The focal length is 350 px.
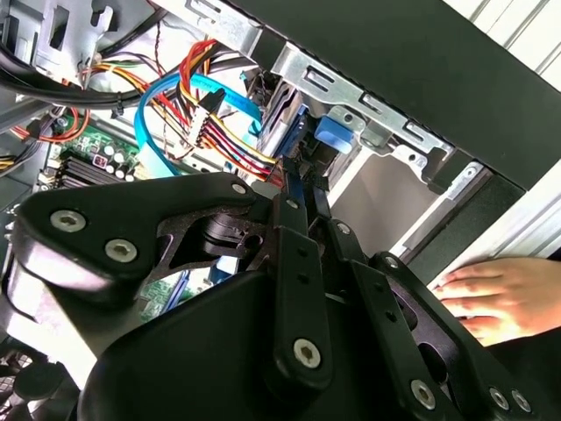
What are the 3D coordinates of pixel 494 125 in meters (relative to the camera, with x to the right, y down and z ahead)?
(0.085, -0.033, 0.136)

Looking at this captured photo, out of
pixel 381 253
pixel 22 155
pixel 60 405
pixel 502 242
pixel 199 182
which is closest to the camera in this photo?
pixel 199 182

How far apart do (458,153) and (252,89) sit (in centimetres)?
16.3

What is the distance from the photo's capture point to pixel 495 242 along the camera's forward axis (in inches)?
15.00

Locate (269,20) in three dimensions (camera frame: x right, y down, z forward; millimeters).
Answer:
(-3, -64, 118)

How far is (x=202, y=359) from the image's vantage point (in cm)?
6.2

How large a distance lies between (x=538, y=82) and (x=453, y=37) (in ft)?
0.125

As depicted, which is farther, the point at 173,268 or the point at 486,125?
the point at 486,125

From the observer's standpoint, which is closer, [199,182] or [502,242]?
[199,182]

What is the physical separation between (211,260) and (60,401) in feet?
1.078

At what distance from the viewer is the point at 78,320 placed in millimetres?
65

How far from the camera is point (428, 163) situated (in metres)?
0.158

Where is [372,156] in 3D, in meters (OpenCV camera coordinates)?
(0.079, -0.045, 0.296)

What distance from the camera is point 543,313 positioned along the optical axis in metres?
0.370

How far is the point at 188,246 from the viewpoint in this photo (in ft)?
0.353

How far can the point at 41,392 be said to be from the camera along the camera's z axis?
12.51 inches

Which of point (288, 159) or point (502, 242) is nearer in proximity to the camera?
point (288, 159)

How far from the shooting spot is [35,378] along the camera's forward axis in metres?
0.323

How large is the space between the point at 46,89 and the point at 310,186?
0.178 metres

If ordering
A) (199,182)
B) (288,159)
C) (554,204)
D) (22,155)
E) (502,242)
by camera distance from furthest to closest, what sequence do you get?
(502,242) > (554,204) > (22,155) > (288,159) > (199,182)

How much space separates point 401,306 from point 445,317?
0.043ft

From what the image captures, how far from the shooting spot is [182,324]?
2.62 inches
